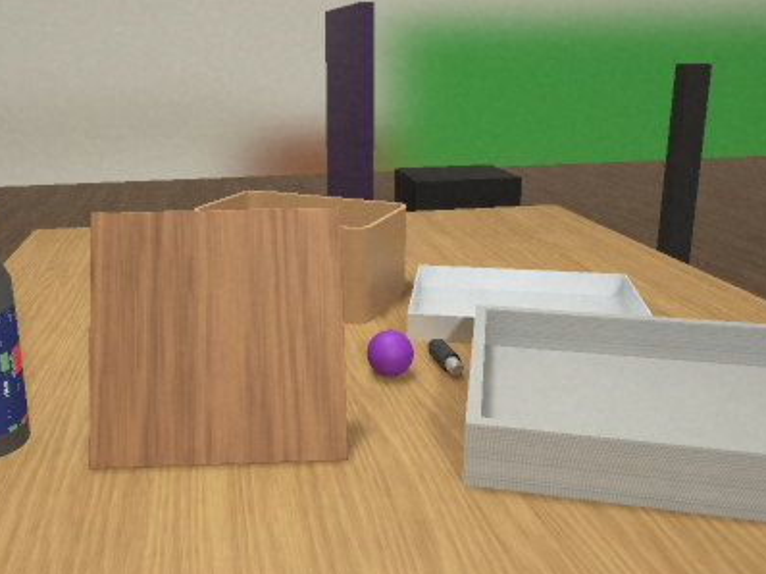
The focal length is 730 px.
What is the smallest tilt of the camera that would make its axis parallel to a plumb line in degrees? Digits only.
71

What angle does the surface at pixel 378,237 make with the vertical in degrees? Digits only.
0

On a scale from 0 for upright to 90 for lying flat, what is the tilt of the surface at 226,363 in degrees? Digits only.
21

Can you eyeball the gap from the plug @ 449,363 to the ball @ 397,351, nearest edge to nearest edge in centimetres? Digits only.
2.3

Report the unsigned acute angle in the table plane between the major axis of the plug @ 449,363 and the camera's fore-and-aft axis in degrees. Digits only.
17

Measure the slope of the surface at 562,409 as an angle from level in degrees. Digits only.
0

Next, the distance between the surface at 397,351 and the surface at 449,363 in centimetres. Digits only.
4.6

